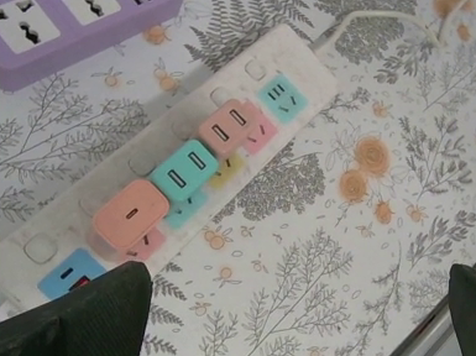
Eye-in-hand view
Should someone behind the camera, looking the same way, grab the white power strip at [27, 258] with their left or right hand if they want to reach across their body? Right.
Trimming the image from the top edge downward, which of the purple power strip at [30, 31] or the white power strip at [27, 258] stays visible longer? The white power strip.
